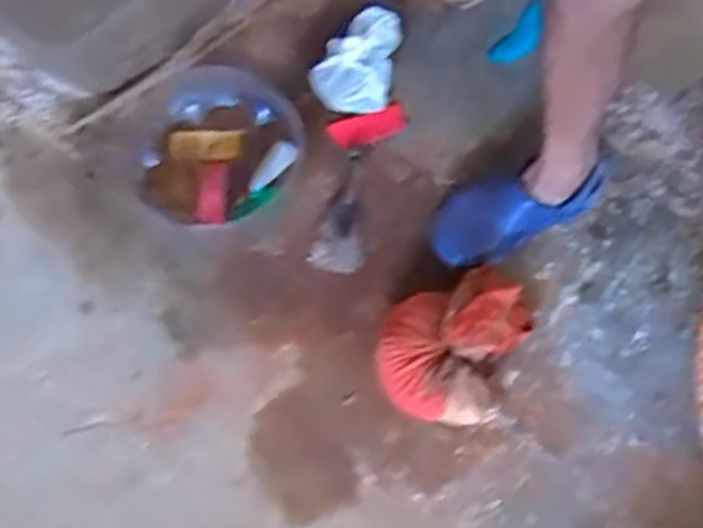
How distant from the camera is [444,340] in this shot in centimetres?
96.0

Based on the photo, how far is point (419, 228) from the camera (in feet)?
3.58

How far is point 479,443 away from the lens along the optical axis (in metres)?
0.99

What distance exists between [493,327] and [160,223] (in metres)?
0.47

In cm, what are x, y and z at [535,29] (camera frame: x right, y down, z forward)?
(27.3, -34.9, 116.4)

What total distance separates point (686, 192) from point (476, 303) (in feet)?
1.27

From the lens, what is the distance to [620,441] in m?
0.99

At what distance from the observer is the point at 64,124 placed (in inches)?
44.87

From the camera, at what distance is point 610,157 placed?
3.618 feet

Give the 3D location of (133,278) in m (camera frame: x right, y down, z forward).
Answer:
(-0.302, 0.020, 1.077)

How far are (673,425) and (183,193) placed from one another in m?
0.72

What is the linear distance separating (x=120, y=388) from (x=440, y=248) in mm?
466

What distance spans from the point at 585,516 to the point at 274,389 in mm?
423

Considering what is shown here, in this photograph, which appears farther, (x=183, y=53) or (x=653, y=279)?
(x=183, y=53)

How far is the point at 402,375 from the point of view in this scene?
0.94 metres

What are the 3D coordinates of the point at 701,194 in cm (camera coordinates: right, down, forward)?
(49.2, -9.8, 109.7)

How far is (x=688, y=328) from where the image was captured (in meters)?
1.04

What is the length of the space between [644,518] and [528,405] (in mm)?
193

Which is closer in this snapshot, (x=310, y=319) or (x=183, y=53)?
(x=310, y=319)

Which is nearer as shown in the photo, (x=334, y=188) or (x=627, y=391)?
(x=627, y=391)

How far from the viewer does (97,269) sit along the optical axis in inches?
42.43
